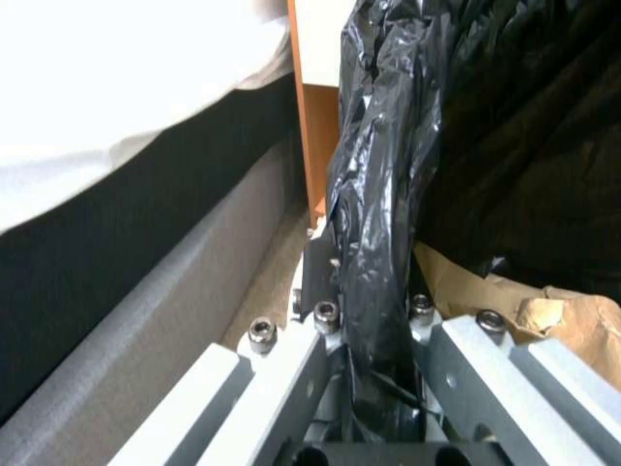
What's the z-distance of the spot at pixel (117, 118) from the camera?
A) 31.3 cm
B) 53.0 cm
C) 89.7 cm
A
What's the range from the camera to the spot at pixel (19, 406)?
A) 21.0 cm
B) 31.1 cm
B
How far is the spot at pixel (92, 418) away from the spot at pixel (19, 406)?
A) 3.4 cm
B) 6.6 cm
B
What distance is the spot at pixel (120, 181) from the camera at?
A) 33.4 cm
B) 129.2 cm
C) 17.0 cm
D) 65.7 cm
A
Quick one: depth of the spot at pixel (50, 207)?
A) 14.8 cm
B) 27.7 cm
B
The spot at pixel (149, 348) or the spot at pixel (309, 119), which one's closer?
A) the spot at pixel (149, 348)
B) the spot at pixel (309, 119)
A
the depth at the spot at pixel (92, 418)?
A) 35.0 cm
B) 17.3 cm
A
What is the true 3D distance from the spot at pixel (149, 348) to the spot at pixel (117, 118)?
A) 10.2 cm
B) 47.3 cm
C) 22.0 cm
C
